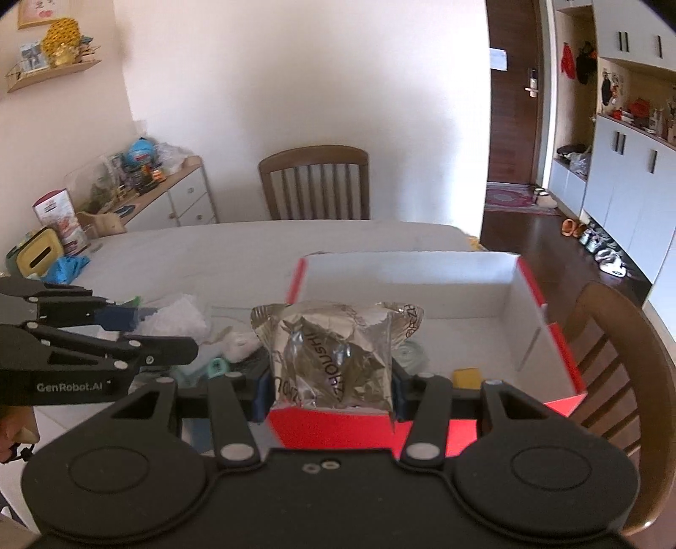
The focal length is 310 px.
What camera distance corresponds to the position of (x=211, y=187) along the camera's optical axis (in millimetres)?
1401

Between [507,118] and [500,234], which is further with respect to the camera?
[507,118]

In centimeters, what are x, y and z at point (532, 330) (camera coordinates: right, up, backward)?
(22.6, -4.8, -29.9)

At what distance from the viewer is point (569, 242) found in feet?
6.091

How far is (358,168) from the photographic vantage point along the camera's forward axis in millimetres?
1173

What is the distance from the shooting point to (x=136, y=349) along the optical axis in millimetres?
140

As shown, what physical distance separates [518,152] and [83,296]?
325.1 cm

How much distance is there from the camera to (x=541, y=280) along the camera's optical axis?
1588 mm

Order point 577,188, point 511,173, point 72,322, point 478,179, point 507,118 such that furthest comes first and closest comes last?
point 511,173 > point 507,118 > point 577,188 > point 478,179 > point 72,322

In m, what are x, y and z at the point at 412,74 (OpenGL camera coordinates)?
(0.315, 0.823, -0.983)

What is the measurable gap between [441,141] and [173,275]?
1113mm

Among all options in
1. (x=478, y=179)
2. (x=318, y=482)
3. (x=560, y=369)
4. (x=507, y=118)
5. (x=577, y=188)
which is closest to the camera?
(x=318, y=482)

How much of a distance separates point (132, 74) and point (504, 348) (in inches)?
68.67

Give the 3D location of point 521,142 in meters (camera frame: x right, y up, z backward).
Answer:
(1.802, 1.370, -2.347)

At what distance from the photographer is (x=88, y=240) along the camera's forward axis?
2.632 ft

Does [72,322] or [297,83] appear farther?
[297,83]

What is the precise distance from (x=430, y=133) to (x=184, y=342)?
1263mm

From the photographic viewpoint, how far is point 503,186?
8.460ft

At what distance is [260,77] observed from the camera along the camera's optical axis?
1055mm

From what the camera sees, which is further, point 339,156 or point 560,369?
point 339,156

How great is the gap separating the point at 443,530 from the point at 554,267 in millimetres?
2186

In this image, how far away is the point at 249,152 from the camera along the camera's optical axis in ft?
4.185

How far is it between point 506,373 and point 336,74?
1178 millimetres
